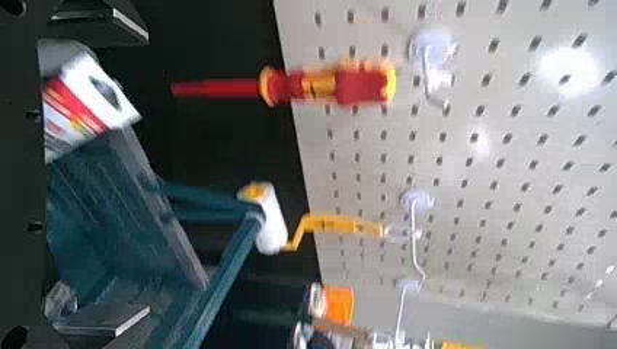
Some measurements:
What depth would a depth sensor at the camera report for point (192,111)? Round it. around 40 cm
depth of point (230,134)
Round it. around 40 cm
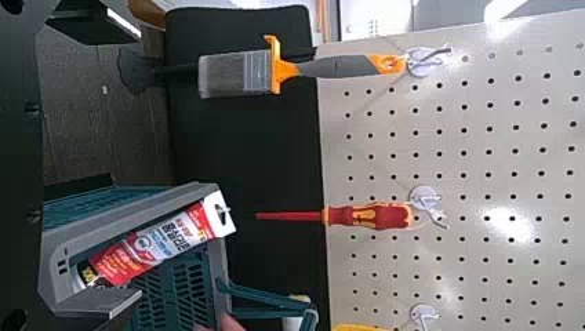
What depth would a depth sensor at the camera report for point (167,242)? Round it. around 31 cm
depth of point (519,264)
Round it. around 39 cm
